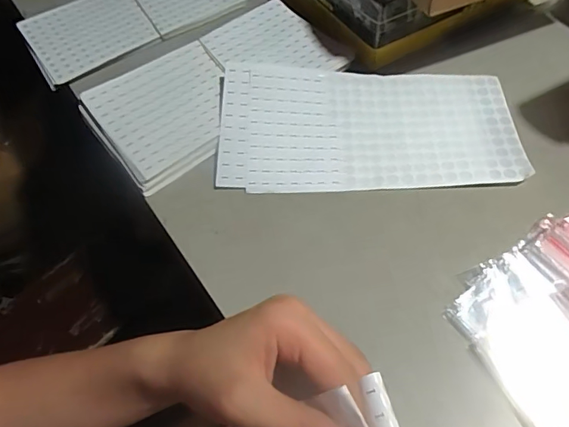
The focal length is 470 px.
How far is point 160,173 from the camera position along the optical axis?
39.8 centimetres

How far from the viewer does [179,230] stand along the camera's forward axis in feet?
1.25

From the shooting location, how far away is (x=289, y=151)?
412mm

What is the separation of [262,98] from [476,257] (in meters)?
0.23

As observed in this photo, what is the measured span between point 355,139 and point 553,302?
0.662ft

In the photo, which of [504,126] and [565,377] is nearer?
[565,377]

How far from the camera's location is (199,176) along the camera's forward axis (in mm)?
403

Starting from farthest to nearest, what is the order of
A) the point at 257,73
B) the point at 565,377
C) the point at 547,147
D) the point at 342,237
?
the point at 257,73, the point at 547,147, the point at 342,237, the point at 565,377

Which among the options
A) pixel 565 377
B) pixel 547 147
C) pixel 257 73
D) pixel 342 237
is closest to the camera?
pixel 565 377

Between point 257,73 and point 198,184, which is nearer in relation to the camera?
point 198,184

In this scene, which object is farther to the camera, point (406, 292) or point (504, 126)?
point (504, 126)

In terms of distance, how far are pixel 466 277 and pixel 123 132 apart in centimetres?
31.8

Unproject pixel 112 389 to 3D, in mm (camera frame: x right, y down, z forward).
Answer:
(-116, 119, 315)

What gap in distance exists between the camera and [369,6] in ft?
1.39

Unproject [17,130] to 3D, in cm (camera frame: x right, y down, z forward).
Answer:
(-58.4, -18.2, 101.9)

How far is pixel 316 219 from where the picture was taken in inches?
14.60

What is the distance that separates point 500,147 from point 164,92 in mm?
315

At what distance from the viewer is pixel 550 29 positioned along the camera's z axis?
1.597 feet

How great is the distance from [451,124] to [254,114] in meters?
0.18

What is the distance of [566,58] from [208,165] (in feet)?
1.21

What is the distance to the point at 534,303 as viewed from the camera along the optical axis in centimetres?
31.4

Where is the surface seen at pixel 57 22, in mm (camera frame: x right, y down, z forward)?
(-287, -241, 588)

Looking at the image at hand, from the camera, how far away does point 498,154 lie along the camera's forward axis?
39.3 cm
